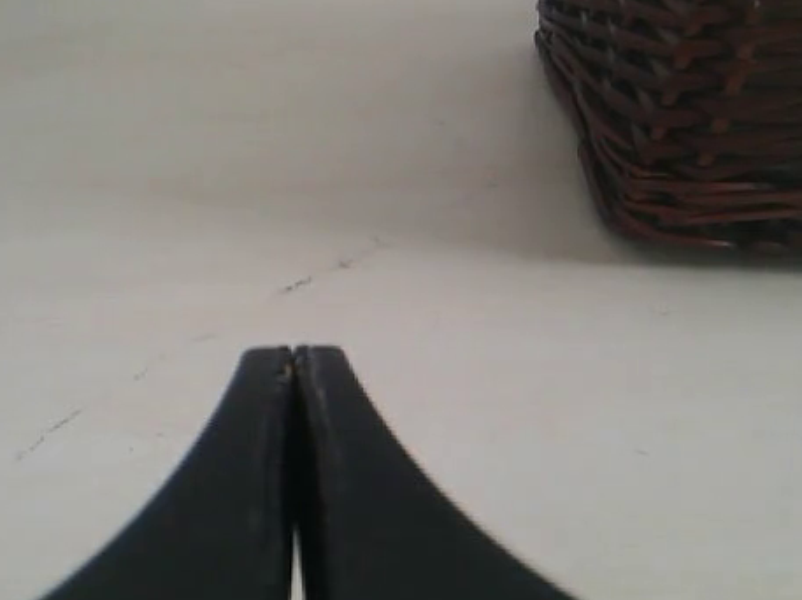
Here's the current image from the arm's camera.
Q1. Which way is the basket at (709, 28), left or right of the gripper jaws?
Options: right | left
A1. right

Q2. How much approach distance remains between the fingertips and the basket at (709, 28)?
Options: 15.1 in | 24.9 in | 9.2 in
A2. 9.2 in

